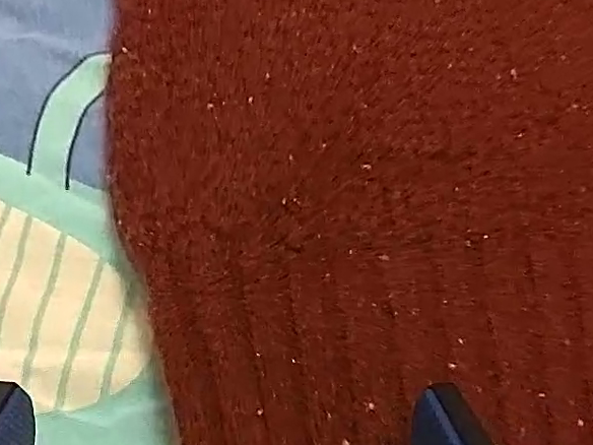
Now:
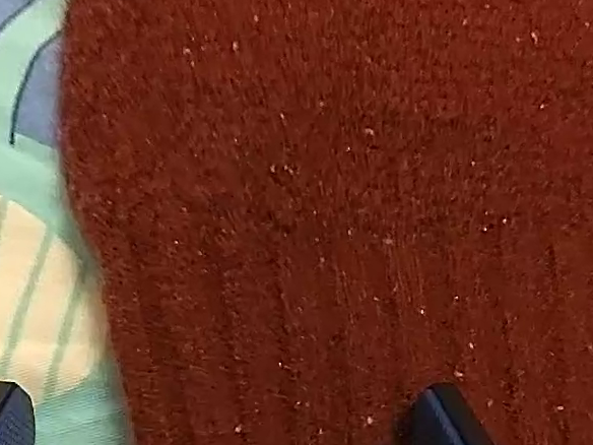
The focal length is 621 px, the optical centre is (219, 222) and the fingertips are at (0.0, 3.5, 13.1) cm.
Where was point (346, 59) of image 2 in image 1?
[345, 106]
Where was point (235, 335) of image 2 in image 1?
[255, 336]
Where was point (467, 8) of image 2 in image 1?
[452, 53]
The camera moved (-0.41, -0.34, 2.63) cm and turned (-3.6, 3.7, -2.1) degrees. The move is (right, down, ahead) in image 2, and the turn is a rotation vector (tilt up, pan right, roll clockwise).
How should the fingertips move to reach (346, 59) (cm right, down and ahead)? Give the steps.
Match in image 1: (345, 106)
Lens distortion: small
Corrected for the turn = (345, 106) rotated by (3.6, -3.7, 2.1) degrees = (310, 71)
Parallax in x = 310 - 346 = -36 px
Pixels from centre = 310 - 219 = 91 px
Depth = (focal length × move right - pixels from centre × move ahead) / parallax = (621 × (-0.41) - 91 × 2.63) / (-36) = (-254.61 - 239.33) / (-36) = -493.94 / (-36) = 13.7 cm
Right of the camera = (x - centre x) × depth / focal length = (346 - 219) × 13.7 / 621 = 2.8 cm
Down from the camera = (y - centre y) × depth / focal length = (59 - 222) × 13.7 / 621 = -3.6 cm
From the fingertips = (right, down, depth) - fingertips = (2.8, -3.6, 13.7) - (0.0, 3.5, 13.1) = (2.8, -7.1, 0.6) cm
If I closed now, would that point be between the fingertips? no
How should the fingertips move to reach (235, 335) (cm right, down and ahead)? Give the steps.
Match in image 1: (255, 336)
Lens distortion: small
Corrected for the turn = (255, 336) rotated by (3.6, -3.7, 2.1) degrees = (211, 296)
Parallax in y = 296 - 335 = -39 px
Pixels from centre = 296 - 222 = 74 px
Depth = (focal length × move down - pixels from centre × move ahead) / parallax = (621 × (-0.34) - 74 × 2.63) / (-39) = (-211.14 - 194.62) / (-39) = -405.76 / (-39) = 10.4 cm
Right of the camera = (x - centre x) × depth / focal length = (235 - 219) × 10.4 / 621 = 0.3 cm
Down from the camera = (y - centre y) × depth / focal length = (335 - 222) × 10.4 / 621 = 1.9 cm
From the fingertips = (right, down, depth) - fingertips = (0.3, 1.9, 10.4) - (0.0, 3.5, 13.1) = (0.3, -1.6, -2.7) cm
If I closed now, would that point be between the fingertips? no
